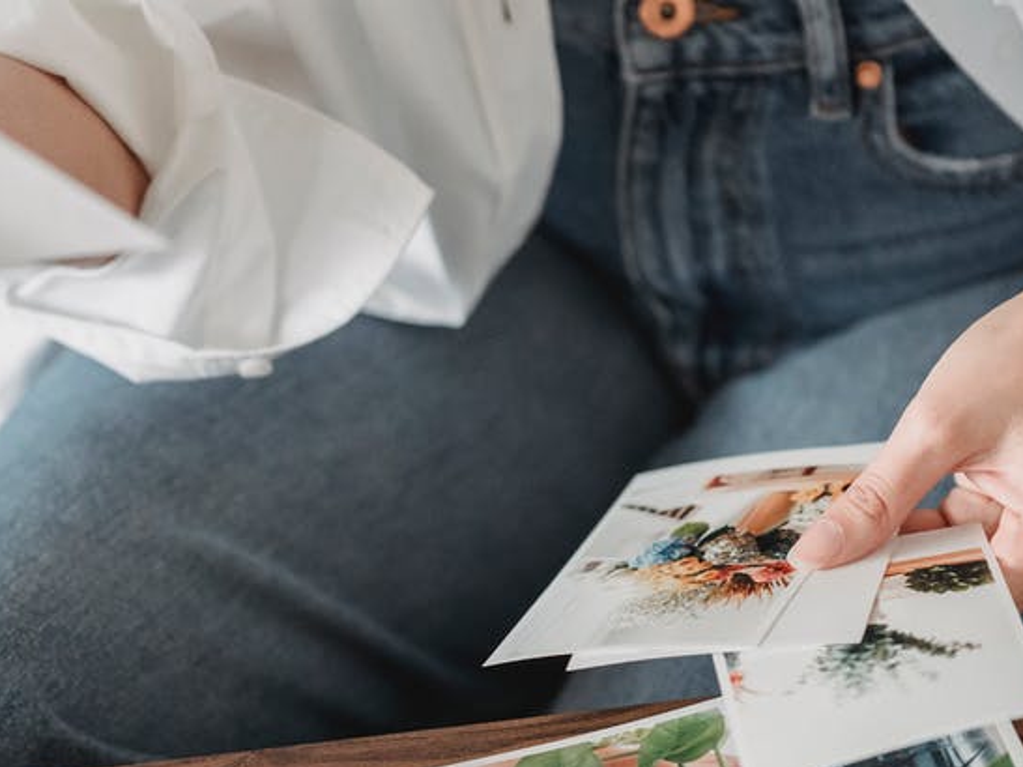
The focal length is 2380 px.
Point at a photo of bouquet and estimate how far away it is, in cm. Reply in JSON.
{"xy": [704, 567], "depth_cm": 73.4}
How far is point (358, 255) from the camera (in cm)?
88.1
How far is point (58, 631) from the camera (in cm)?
86.4
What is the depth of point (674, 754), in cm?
69.4
